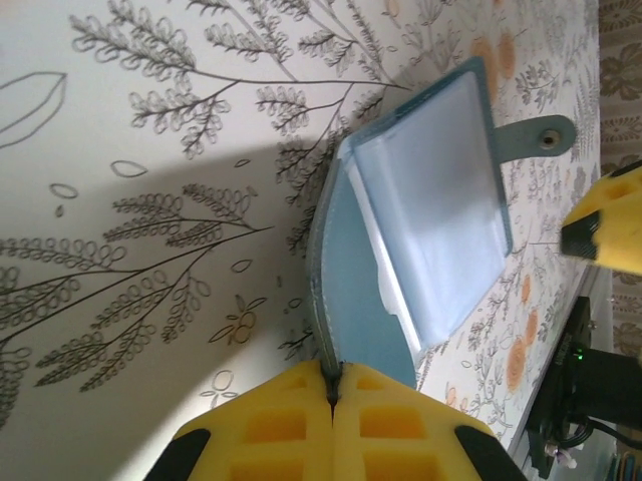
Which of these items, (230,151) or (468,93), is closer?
(230,151)

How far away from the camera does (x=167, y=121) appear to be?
8.9cm

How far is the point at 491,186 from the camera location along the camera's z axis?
18.5 cm

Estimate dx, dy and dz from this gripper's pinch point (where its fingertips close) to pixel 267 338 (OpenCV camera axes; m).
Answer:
(-0.018, -0.006, 0.020)

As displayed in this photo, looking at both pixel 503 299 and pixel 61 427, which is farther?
pixel 503 299

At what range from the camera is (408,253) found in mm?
149

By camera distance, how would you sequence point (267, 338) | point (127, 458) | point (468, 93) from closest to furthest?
point (127, 458)
point (267, 338)
point (468, 93)

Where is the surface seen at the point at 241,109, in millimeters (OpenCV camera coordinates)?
(-22, -35, 103)

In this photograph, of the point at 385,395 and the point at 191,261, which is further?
the point at 191,261

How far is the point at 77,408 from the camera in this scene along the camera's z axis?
78 mm

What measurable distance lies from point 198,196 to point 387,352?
9.0 centimetres

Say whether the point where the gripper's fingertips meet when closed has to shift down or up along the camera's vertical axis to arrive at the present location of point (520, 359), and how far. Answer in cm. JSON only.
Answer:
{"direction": "down", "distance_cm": 5.4}

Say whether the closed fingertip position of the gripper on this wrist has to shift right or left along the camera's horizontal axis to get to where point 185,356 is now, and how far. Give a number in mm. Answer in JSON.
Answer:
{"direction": "left", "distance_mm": 36}

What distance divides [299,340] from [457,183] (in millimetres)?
97

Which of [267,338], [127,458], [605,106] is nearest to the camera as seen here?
[127,458]

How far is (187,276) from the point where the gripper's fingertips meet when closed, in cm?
4.4

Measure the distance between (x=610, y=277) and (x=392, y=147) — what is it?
607mm

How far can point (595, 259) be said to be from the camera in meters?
0.163

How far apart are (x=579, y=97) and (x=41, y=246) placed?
1.524ft

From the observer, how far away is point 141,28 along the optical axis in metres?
0.083

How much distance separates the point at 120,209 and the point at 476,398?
0.227m

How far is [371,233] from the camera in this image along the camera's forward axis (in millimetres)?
139

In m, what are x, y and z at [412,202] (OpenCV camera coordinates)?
(0.033, -0.015, 0.148)

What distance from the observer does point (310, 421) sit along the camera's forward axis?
0.219 feet

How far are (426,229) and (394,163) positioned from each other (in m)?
0.032

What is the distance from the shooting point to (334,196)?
12.2cm

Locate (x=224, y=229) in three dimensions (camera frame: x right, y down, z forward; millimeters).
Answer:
(-26, -3, 101)
